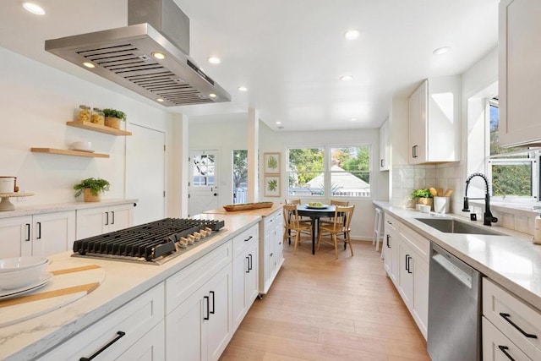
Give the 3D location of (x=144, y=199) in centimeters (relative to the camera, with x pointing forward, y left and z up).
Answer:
(404, 205, -30)

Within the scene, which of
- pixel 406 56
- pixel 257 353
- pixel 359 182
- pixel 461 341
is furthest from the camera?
pixel 359 182

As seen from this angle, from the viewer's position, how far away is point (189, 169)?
6.22m

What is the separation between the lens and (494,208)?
6.73 feet

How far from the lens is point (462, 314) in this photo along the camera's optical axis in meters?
1.31

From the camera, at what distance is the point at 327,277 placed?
3230 millimetres

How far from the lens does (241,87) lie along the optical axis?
3.16 meters

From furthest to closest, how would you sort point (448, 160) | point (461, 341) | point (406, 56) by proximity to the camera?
point (448, 160)
point (406, 56)
point (461, 341)

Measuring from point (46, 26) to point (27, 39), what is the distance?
40 cm

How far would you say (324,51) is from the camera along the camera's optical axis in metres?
2.24

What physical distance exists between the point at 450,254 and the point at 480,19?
1.67 m

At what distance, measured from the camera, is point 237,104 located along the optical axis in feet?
12.7

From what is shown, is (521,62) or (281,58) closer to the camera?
(521,62)

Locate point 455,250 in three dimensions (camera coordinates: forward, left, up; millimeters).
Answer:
(1392, -1038, -394)

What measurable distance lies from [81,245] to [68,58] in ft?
3.01

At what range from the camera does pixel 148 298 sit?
3.17 feet

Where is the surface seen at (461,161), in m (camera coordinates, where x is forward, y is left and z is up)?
(2.67, -2.06, 0.20)

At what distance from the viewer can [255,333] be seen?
80.7 inches

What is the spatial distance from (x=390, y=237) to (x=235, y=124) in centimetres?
429

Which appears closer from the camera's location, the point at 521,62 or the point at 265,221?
the point at 521,62

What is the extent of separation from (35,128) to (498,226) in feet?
14.6

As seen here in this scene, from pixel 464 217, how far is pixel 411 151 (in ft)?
3.55

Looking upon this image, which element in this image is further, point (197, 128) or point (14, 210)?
point (197, 128)
